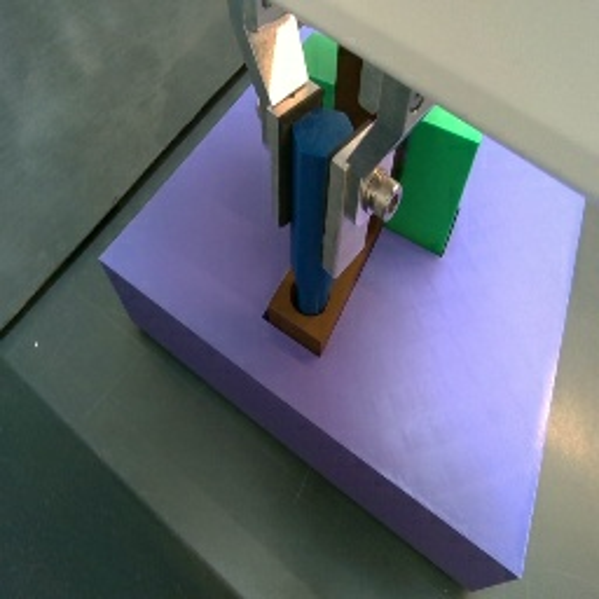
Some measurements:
### How far back from the lens is the lavender slab at x=445, y=398? [centimetres] Format: JSON
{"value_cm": 16.4}

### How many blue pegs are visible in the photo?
One

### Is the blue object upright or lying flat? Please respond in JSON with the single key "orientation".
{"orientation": "upright"}

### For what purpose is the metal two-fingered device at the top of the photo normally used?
Gripping and holding objects

